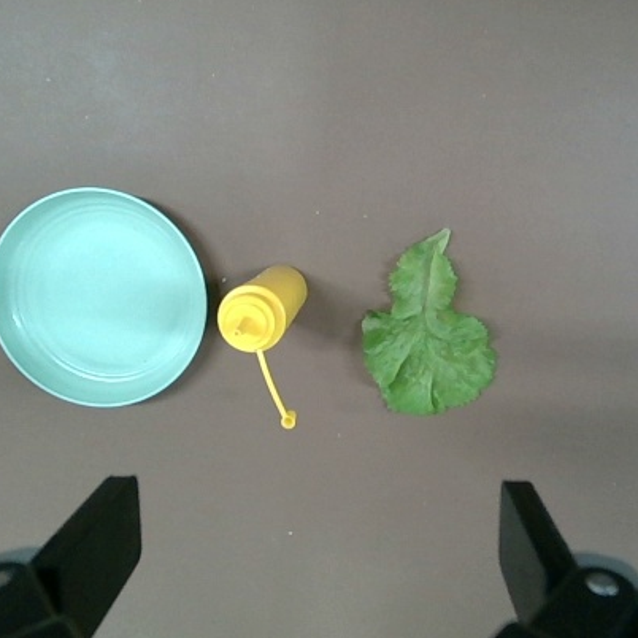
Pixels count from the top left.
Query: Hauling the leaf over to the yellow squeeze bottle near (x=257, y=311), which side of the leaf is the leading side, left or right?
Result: left
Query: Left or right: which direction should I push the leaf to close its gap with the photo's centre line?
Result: left
